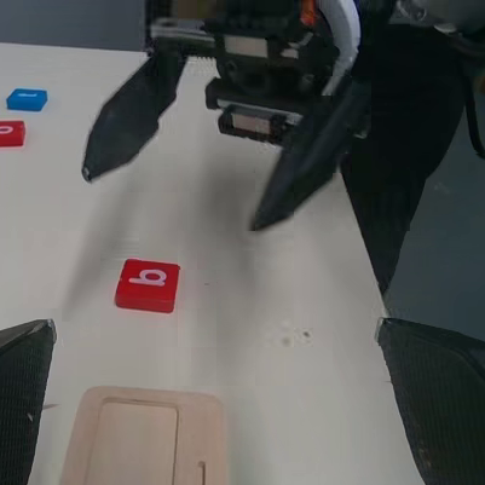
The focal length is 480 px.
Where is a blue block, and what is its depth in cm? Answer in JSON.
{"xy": [28, 100], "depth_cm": 46.2}
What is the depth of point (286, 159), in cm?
17.5
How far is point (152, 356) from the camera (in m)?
0.24
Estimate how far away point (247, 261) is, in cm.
30.2
